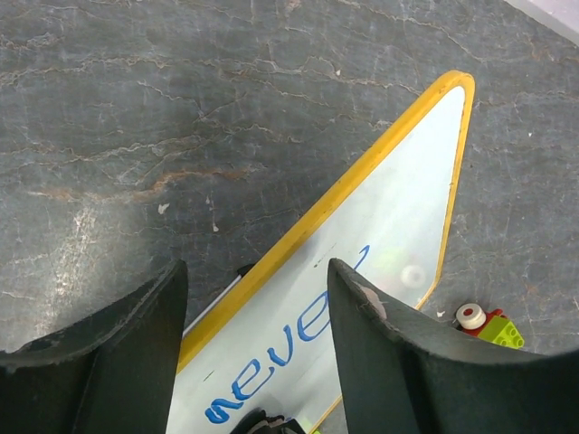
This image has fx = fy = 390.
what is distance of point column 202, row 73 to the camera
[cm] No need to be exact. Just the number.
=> 32
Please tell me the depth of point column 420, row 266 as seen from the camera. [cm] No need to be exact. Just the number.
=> 30
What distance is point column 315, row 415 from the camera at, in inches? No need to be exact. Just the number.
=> 13
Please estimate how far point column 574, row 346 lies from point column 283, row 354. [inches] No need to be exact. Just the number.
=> 20
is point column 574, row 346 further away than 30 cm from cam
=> Yes.
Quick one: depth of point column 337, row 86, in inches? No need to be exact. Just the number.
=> 15
